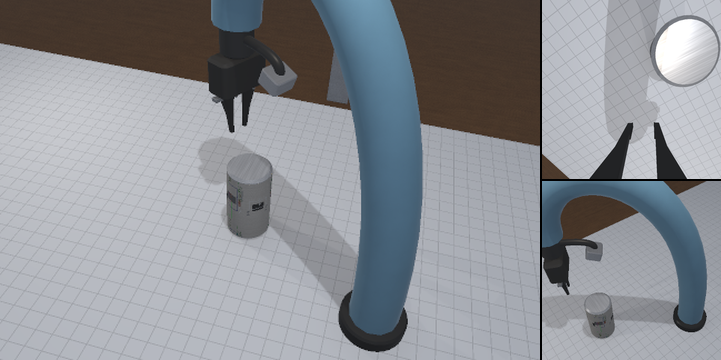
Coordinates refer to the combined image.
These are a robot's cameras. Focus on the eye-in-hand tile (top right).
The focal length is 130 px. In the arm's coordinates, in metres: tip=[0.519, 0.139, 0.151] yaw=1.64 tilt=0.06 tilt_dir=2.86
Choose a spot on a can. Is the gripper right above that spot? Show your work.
Can: at (685, 51)
Spot straight below the gripper: (645, 88)
Offset right in the picture ≈ 0.041 m
Offset up in the picture ≈ 0.072 m
Picture right, in the arm's axes = (cos(yaw), sin(yaw)) = (cos(1.64), sin(1.64)) = (-0.069, 0.998)
Picture up, in the arm's axes = (-sin(yaw), cos(yaw)) = (-0.998, -0.069)
Move = offset right × picture right + offset up × picture up = 0.041 × (-0.069, 0.998) + 0.072 × (-0.998, -0.069) = (-0.075, 0.036) m
Target = tip + move = (0.519, 0.139) + (-0.075, 0.036) = (0.444, 0.175) m
Length of the move = √((-0.075)² + 0.036²) = 0.083 m
Lined up (within 0.02 m)? 0.083 ≥ 0.02, so no
